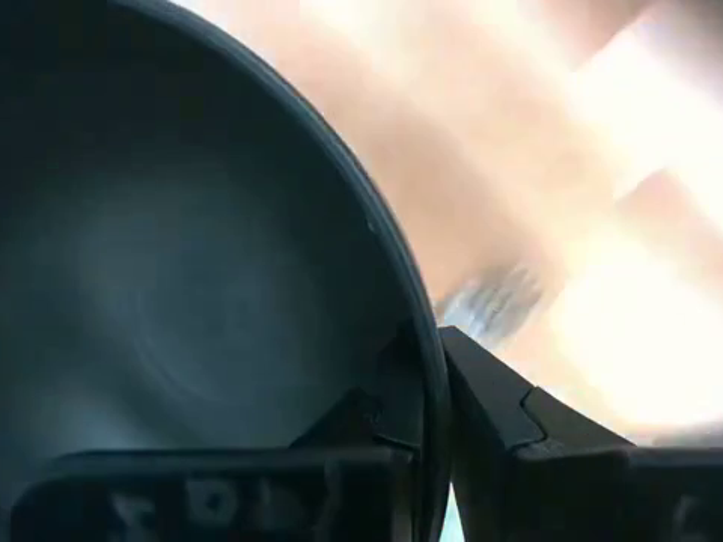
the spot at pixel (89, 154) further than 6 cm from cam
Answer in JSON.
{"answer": true}

